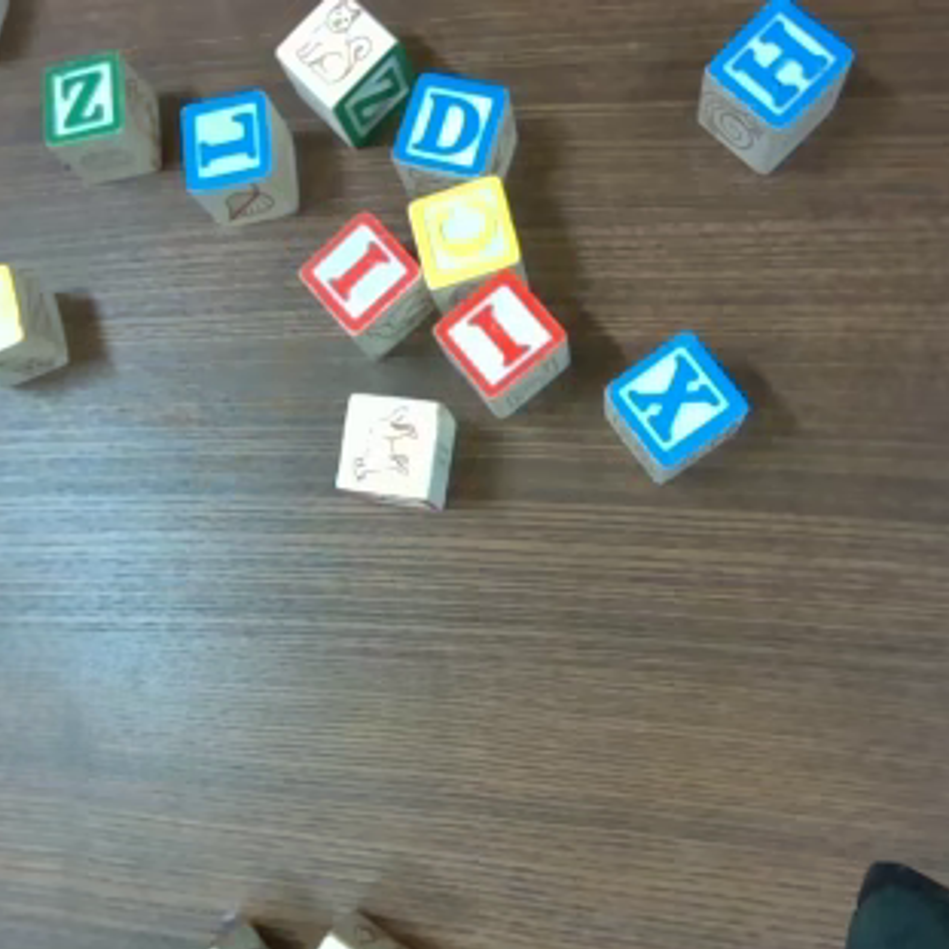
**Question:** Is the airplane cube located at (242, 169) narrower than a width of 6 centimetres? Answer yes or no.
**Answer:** Yes

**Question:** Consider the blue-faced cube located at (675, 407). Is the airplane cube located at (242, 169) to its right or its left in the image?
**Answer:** Left

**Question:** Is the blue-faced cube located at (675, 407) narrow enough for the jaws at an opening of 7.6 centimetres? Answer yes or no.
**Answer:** Yes

